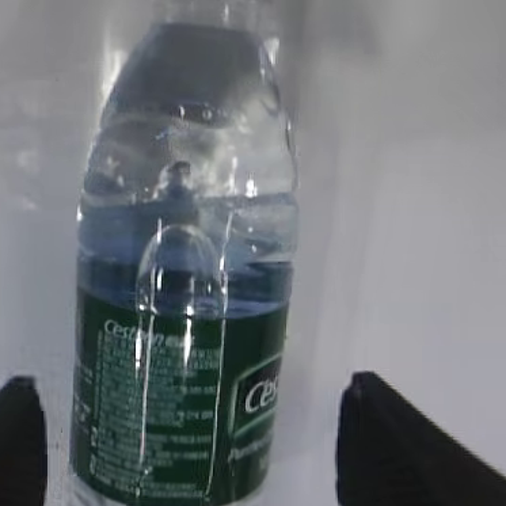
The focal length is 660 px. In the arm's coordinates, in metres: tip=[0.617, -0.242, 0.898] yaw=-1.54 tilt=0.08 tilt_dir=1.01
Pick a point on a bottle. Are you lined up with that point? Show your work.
Bottle: at (189, 206)
Where the gripper would land: (196, 291)
Error right in the picture: about -0.001 m
Error up in the picture: about 0.020 m
Picture right, in the arm's axes = (cos(yaw), sin(yaw)) = (cos(-1.54), sin(-1.54)) = (0.031, -1.000)
Picture up, in the arm's axes = (-sin(yaw), cos(yaw)) = (1.000, 0.031)
Move = error right * picture right + error up * picture up = -0.001 * (0.031, -1.000) + 0.020 * (1.000, 0.031) = (0.020, 0.002) m
New position = tip + move = (0.617, -0.242) + (0.020, 0.002) = (0.637, -0.240) m
Length of the move = sqrt(0.020^2 + 0.002^2) = 0.02010 m
Lined up (within 0.02 m)? 0.02010 >= 0.02, so no
